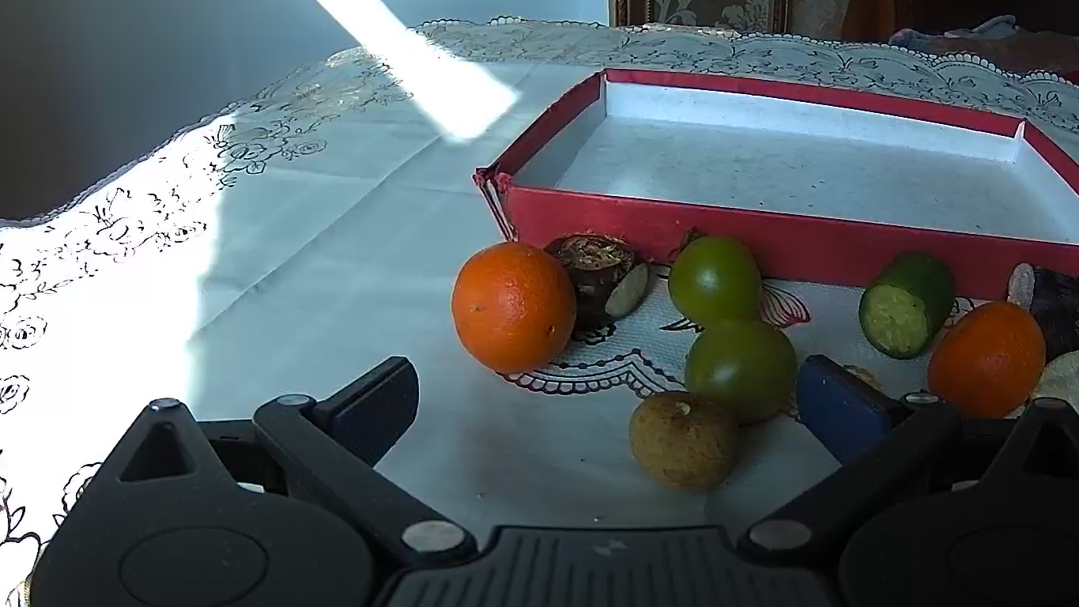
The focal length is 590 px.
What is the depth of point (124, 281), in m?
0.224
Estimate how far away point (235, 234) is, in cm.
26.9
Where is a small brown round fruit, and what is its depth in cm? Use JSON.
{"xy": [683, 441], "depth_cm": 14.3}
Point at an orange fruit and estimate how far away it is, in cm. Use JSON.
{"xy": [511, 295], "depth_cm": 17.9}
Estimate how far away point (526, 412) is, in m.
0.178
